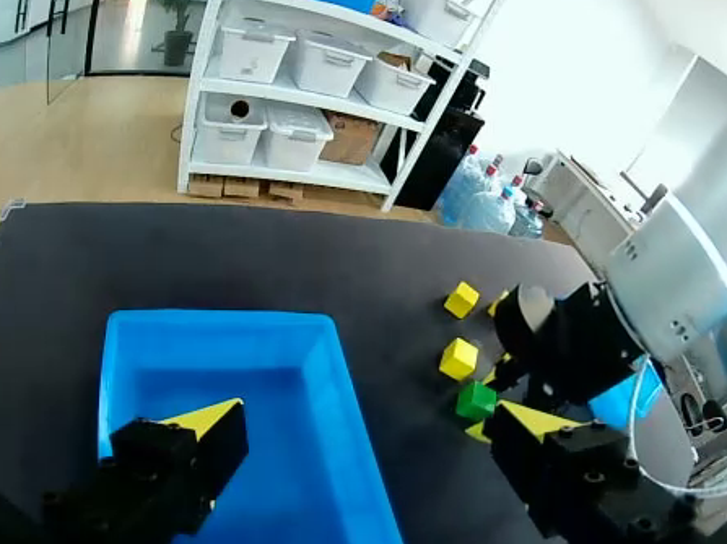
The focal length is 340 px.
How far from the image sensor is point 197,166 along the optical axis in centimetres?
135.1

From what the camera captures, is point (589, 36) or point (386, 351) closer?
point (386, 351)

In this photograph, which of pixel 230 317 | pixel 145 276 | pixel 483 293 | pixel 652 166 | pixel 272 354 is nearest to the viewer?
pixel 230 317

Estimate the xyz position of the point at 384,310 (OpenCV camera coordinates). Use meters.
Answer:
(0.024, 0.044, 0.387)

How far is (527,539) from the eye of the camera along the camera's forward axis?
0.239 m

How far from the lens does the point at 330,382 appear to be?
240 millimetres

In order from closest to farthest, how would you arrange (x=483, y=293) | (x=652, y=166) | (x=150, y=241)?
(x=150, y=241) → (x=483, y=293) → (x=652, y=166)

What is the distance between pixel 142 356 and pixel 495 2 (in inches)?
65.87

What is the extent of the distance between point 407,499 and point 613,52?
3.345 m

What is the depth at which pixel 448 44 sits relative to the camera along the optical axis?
4.127 ft

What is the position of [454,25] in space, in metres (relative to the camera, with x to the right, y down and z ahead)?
(0.392, -1.088, 1.177)

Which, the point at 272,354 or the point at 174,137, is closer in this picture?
the point at 272,354

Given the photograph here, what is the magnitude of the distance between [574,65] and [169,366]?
3.030m

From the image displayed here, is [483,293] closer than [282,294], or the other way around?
[282,294]

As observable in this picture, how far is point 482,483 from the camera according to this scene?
0.906 feet

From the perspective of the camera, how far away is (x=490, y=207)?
176.4 centimetres

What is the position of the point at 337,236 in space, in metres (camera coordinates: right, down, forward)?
(-0.034, -0.047, 0.447)

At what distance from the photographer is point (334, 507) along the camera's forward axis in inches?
8.57

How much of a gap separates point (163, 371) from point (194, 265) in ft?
0.414

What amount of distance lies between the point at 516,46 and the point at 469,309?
7.582ft

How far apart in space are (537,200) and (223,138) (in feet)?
6.285

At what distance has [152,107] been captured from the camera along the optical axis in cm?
180.3

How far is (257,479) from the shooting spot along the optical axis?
0.213 metres
